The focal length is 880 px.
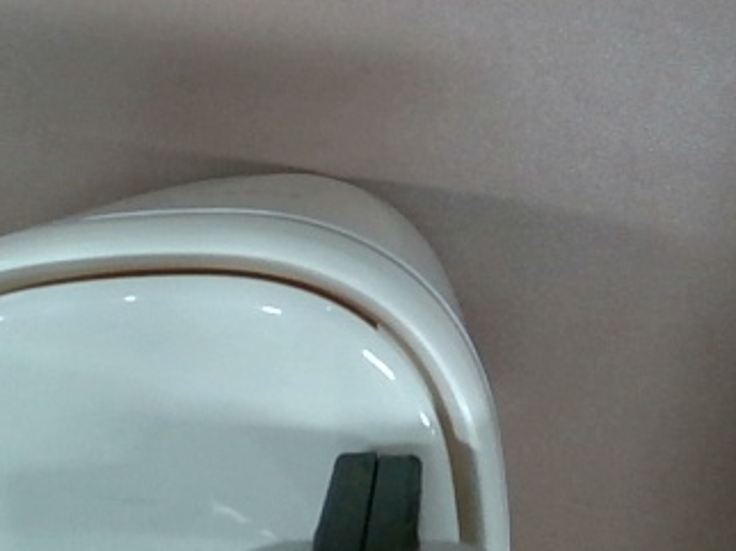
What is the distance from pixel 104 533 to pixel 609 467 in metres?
0.19

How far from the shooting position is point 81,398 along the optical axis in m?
0.16

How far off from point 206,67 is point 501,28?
95mm

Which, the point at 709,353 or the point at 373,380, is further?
the point at 709,353

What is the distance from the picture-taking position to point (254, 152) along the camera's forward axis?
11.29 inches

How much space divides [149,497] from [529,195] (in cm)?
16.4

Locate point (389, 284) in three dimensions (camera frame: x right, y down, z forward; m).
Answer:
(0.004, 0.001, 0.160)

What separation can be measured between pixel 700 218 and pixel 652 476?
9.0 centimetres

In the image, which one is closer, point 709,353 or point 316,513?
point 316,513

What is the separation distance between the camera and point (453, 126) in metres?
0.28

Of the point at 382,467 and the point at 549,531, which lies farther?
the point at 549,531

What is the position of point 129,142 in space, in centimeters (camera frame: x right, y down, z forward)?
(-7.7, -4.3, 28.9)

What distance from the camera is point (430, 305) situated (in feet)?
0.54

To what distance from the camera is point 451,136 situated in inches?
11.12

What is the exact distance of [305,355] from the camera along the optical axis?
156 millimetres

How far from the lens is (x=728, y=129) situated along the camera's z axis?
27.6 cm

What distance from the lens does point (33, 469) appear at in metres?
0.17
